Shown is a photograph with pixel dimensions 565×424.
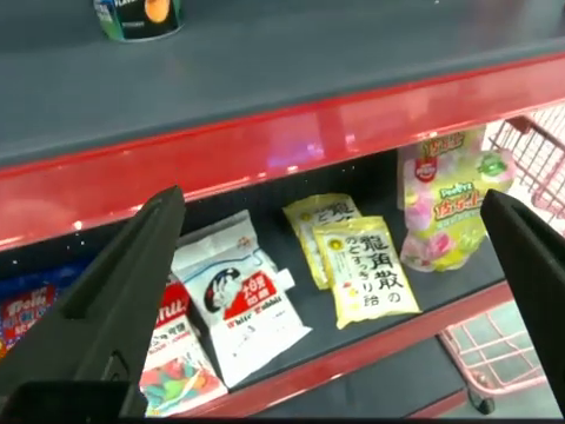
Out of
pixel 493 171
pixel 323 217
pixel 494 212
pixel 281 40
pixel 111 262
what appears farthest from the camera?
pixel 323 217

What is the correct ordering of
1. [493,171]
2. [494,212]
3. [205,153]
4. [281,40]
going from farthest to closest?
[493,171], [281,40], [205,153], [494,212]

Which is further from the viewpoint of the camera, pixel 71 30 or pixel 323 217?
pixel 323 217

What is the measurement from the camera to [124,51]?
0.296 metres

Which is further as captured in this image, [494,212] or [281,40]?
[281,40]

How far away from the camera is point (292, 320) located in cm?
55.7

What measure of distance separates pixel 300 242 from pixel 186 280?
7.90 inches

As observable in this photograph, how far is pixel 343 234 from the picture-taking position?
2.137 feet

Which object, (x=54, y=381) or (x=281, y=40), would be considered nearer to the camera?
(x=54, y=381)

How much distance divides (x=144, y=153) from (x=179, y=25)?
0.153 metres

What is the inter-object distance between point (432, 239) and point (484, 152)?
5.83 inches

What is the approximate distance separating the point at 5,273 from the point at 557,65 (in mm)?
731

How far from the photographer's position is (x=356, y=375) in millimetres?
890

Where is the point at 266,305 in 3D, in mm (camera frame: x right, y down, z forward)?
(-22, 136, 557)

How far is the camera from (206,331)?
1.855 ft

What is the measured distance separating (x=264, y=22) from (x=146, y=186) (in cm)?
18.4

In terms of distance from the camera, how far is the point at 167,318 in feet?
1.751

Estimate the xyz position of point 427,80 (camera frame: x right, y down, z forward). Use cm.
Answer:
(9.7, -8.7, 25.2)

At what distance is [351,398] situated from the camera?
0.860m

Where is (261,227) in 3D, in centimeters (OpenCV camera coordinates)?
(-3.6, 3.0, 70.1)

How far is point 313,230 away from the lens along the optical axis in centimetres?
66.1

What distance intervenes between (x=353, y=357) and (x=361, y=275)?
0.123m

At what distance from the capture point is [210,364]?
1.710 ft
